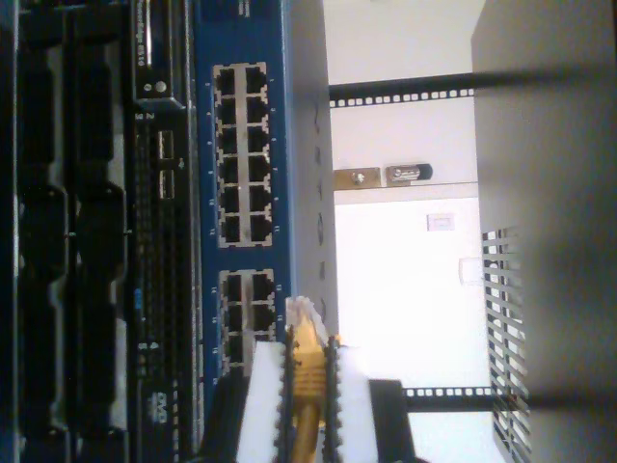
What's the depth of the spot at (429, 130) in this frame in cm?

346.0 cm

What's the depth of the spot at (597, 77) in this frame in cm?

30.3 cm

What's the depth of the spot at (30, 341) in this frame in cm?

27.5 cm

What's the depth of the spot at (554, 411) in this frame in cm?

40.9 cm

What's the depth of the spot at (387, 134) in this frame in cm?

351.4 cm

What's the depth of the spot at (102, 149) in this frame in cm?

27.5 cm

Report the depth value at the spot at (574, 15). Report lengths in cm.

33.2 cm

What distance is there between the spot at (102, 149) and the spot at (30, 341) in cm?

9.5 cm

